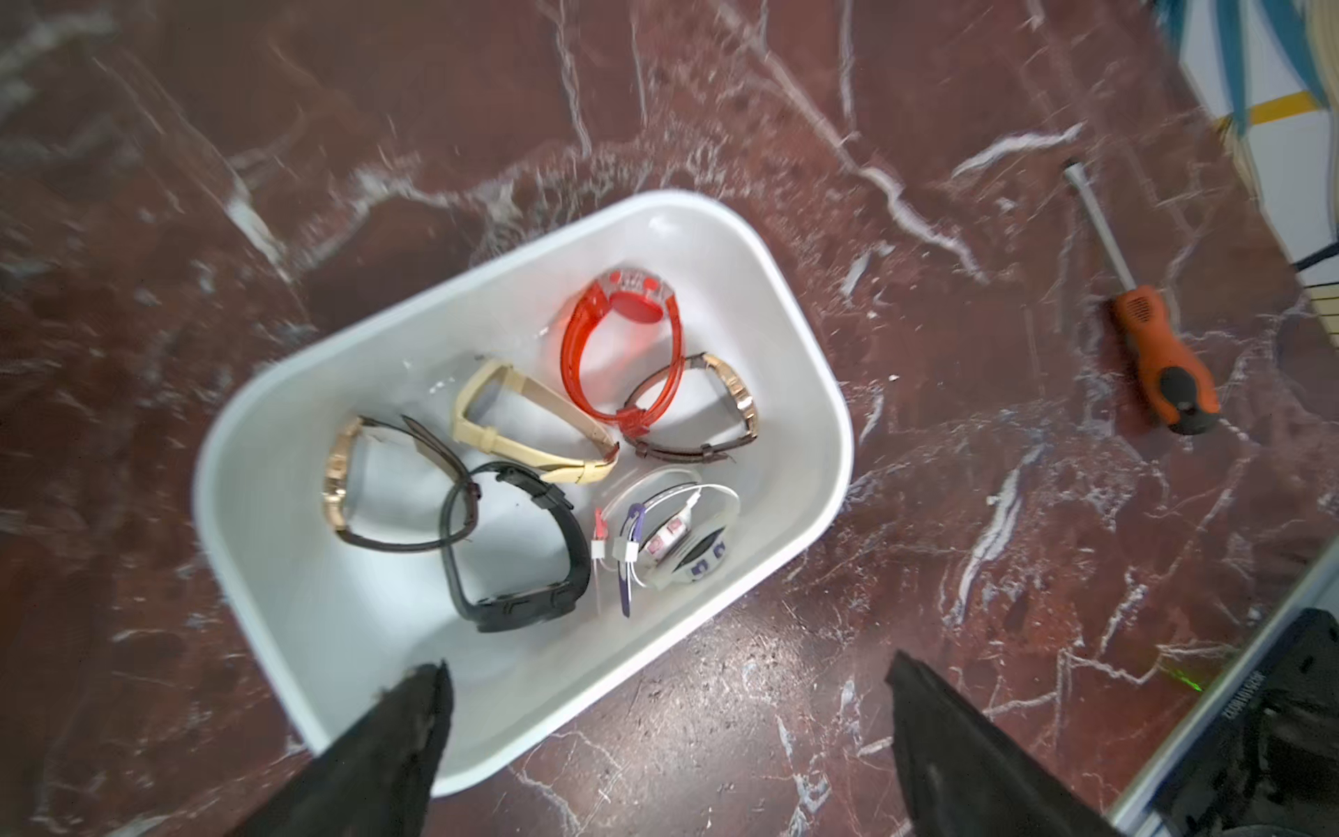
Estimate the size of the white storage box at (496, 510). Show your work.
Real size ≈ 24.5 cm
Edge pixels: (248, 639), (817, 346)
Size in the image = sqrt((817 - 248)^2 + (639 - 346)^2) = 640 px
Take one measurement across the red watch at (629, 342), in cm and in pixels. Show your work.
Real size ≈ 7.7 cm
Edge pixels: (588, 414), (664, 282)
Size in the image = sqrt((664 - 588)^2 + (414 - 282)^2) = 152 px
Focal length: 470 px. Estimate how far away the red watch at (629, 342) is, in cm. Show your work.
Depth = focal length * real size / size in the image = 470 * 7.7 / 152 = 23.8 cm
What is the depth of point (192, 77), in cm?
23.3
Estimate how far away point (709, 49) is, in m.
0.29
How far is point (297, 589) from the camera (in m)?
0.19
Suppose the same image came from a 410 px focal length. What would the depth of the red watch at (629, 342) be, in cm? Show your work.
Depth = focal length * real size / size in the image = 410 * 7.7 / 152 = 20.8 cm
